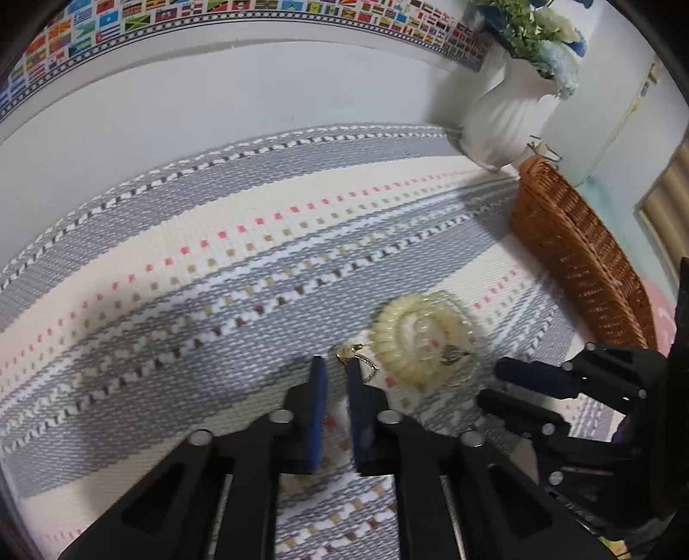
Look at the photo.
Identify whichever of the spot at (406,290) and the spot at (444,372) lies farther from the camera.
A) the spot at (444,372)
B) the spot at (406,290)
B) the spot at (406,290)
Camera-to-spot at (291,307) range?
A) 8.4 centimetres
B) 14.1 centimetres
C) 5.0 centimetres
B) 14.1 centimetres
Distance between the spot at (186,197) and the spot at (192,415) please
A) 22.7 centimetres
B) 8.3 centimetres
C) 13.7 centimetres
C) 13.7 centimetres
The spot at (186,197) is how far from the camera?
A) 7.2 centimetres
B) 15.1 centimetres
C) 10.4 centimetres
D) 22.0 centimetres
B) 15.1 centimetres
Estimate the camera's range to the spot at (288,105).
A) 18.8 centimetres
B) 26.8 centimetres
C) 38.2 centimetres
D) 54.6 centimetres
A) 18.8 centimetres
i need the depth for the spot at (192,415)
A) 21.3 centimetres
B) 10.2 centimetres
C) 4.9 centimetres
B) 10.2 centimetres
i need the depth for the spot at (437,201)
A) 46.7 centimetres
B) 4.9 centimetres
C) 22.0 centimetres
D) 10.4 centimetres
C) 22.0 centimetres
